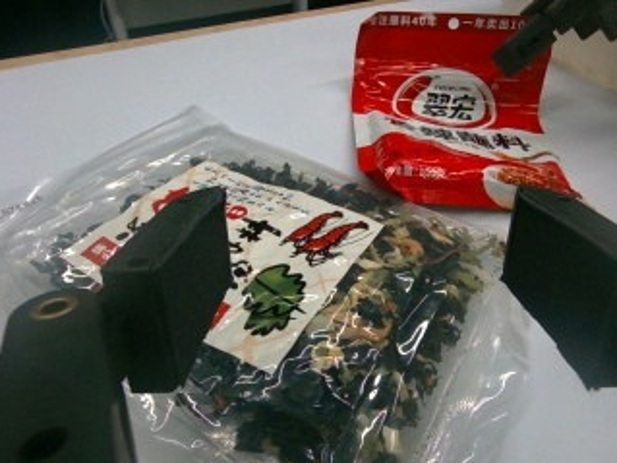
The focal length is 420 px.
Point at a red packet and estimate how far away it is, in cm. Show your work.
Pixel: (445, 115)
Edge pixels: (352, 110), (538, 110)
Size in the image = 538 - 352 = 186 px
True size: about 15.9 cm
Distance = focal length * true size / size in the image = 420 * 15.9 / 186 = 35.9 cm
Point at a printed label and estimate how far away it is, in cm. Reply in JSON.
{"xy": [298, 237], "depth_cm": 20.5}
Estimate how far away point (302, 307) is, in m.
0.17
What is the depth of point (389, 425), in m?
0.15
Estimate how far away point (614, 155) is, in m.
0.32
